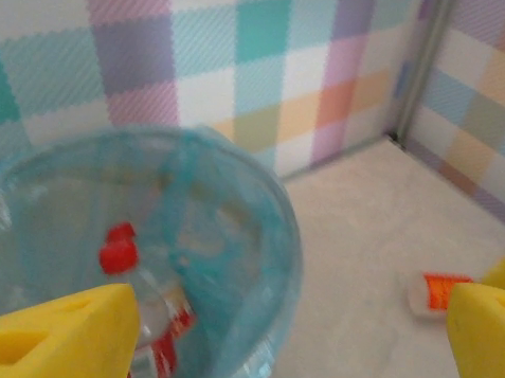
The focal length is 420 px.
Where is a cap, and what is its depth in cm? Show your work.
Position in the image: (118, 257)
Edges: (100, 260), (136, 253)
Size in the image = √((136 − 100)² + (260 − 253)²) = 37 px
Physical size ≈ 2.8 cm
Depth = focal length × physical size / size in the image = 420 × 2.8 / 37 = 31.8 cm
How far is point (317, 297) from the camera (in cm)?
59.6
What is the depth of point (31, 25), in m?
0.394
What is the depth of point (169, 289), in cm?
43.2
